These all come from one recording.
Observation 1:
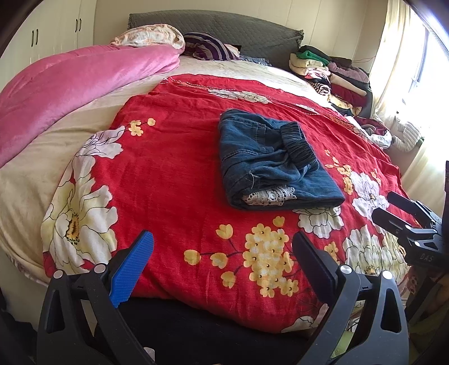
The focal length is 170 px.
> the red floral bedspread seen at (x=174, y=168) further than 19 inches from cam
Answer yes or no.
No.
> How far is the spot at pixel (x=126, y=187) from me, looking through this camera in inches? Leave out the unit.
7.6
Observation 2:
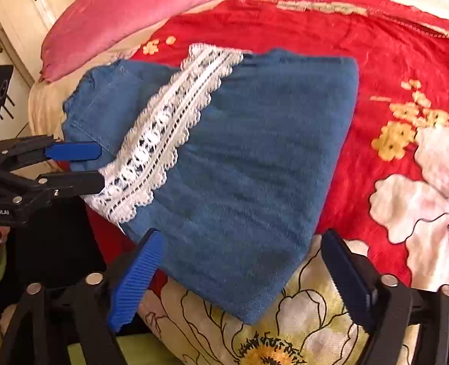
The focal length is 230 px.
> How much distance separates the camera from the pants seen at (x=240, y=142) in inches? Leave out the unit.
6.8
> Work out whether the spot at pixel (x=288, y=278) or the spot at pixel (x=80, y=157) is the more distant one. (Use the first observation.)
spot at pixel (x=80, y=157)
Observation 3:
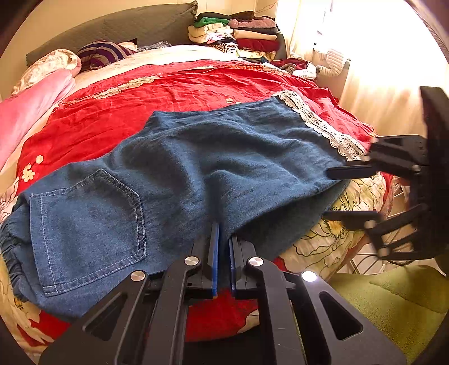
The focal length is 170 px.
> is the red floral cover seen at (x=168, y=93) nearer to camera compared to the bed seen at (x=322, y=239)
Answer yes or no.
No.
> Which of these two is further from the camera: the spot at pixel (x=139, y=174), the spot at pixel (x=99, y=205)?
spot at pixel (x=139, y=174)
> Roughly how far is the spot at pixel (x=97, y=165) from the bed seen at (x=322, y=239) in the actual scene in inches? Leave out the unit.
10.1
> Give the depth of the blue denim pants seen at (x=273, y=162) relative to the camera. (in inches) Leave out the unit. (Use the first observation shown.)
8.3
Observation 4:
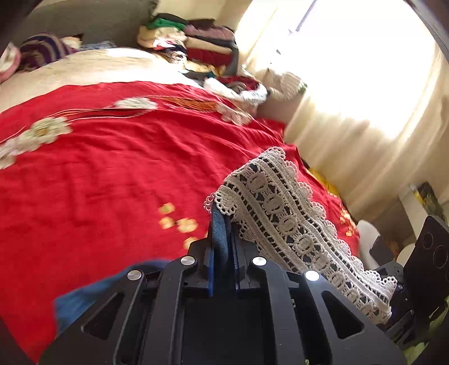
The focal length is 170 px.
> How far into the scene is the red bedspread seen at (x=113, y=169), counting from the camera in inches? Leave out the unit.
7.7
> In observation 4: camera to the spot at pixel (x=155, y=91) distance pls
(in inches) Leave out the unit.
15.6
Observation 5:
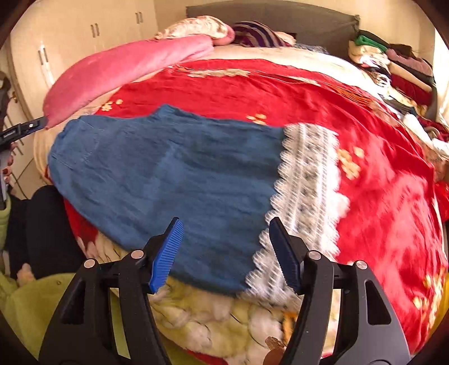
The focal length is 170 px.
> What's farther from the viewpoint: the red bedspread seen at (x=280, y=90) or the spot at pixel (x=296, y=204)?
red bedspread seen at (x=280, y=90)
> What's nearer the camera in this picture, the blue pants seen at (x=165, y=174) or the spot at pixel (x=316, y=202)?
spot at pixel (x=316, y=202)
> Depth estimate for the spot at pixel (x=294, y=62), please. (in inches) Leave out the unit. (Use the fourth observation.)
56.0
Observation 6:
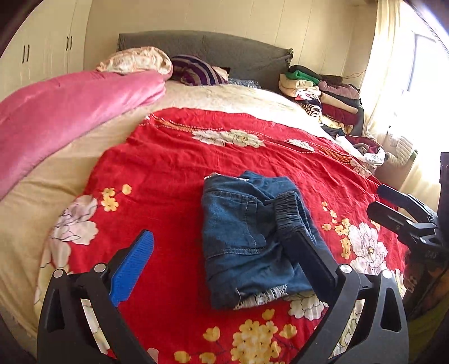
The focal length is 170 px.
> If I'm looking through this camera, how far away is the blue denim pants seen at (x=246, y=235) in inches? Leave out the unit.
7.9
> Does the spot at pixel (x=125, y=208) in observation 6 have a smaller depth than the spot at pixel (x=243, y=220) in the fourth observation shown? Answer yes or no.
No.
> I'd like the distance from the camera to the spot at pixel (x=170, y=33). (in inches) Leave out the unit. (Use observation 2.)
15.0
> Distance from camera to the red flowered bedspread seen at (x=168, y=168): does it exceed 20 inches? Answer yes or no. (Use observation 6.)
No.
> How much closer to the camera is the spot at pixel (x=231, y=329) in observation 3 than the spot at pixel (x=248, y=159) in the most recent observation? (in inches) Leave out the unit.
11.1
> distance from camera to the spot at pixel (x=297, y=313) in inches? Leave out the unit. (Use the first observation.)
5.8
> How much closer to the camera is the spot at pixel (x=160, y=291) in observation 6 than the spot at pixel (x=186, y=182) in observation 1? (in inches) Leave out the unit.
2.2
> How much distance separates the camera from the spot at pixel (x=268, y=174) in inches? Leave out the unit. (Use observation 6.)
14.6
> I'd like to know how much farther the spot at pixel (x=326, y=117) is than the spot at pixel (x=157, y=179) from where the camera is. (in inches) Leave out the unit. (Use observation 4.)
40.9
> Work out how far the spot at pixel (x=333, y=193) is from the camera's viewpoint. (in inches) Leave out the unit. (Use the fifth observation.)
6.0
